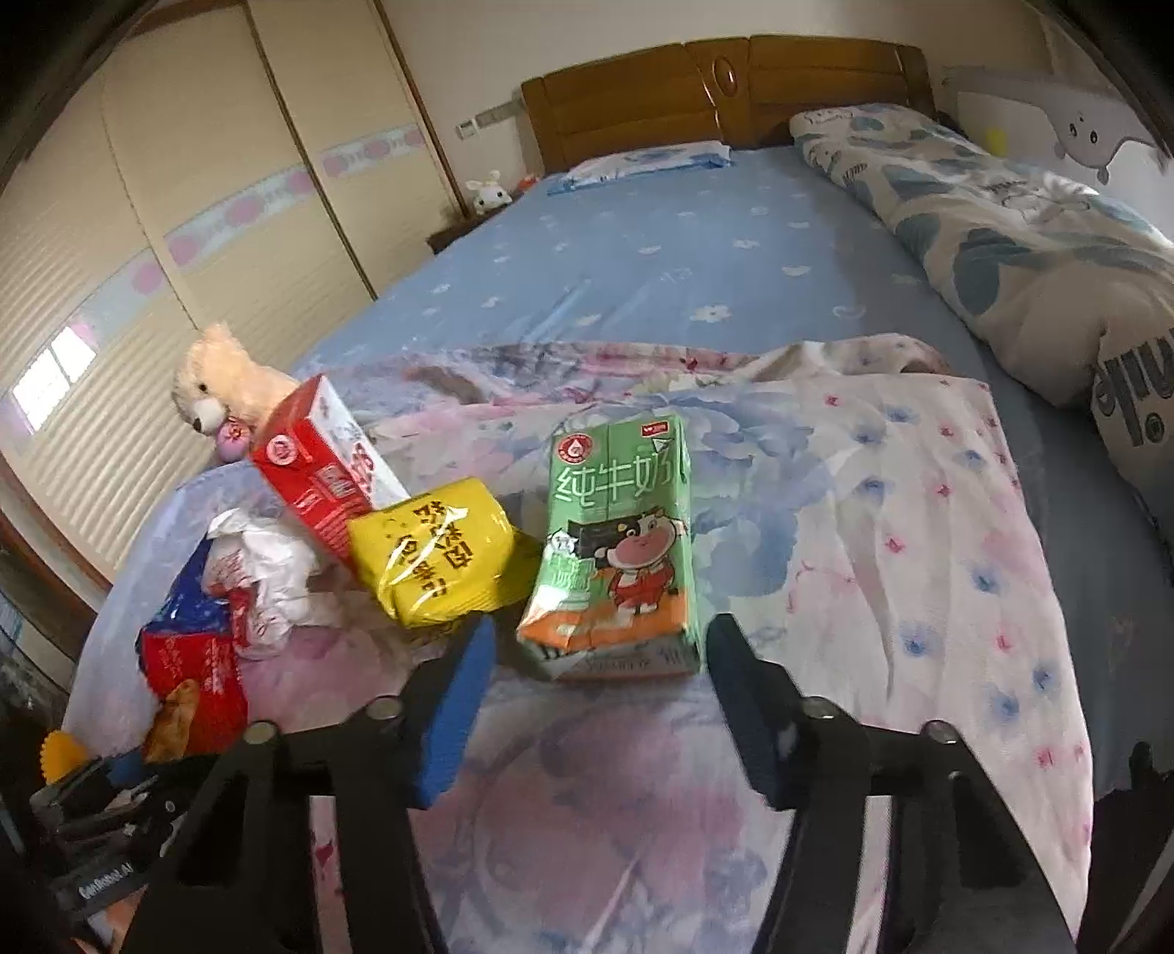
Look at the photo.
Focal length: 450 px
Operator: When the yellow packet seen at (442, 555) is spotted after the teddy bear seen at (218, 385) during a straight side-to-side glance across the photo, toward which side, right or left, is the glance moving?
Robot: right
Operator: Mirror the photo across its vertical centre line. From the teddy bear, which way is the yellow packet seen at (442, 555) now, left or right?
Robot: left
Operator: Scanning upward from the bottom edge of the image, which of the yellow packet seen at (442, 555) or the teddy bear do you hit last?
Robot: the teddy bear
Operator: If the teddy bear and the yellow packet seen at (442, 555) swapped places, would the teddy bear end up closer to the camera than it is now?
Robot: yes
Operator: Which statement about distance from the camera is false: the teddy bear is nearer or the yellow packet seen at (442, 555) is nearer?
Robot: the teddy bear is nearer
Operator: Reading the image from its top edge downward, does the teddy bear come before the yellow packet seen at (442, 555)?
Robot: yes
